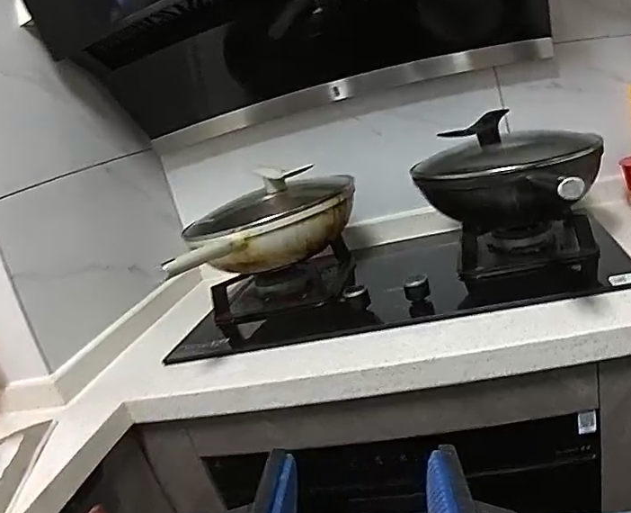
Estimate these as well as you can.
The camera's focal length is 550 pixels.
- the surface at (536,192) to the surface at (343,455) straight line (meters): 0.468
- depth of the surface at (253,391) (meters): 0.741
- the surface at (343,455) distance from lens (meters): 0.757
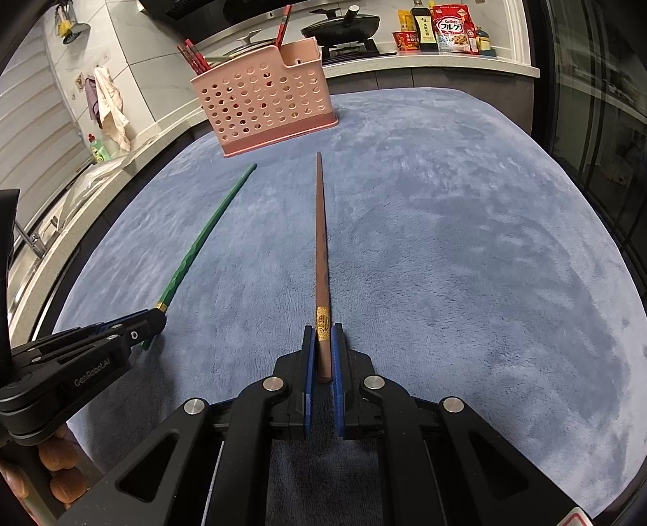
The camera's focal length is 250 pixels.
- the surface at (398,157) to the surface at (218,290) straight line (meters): 0.204
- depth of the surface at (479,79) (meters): 0.578
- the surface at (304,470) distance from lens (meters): 0.085
